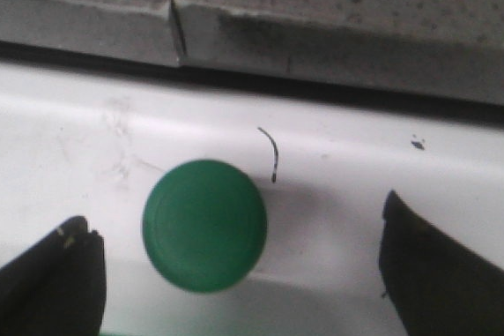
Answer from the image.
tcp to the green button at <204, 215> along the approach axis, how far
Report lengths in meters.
Roughly 0.016 m ahead of the tips.
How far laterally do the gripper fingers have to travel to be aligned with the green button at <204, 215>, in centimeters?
Around 1.1 cm left.
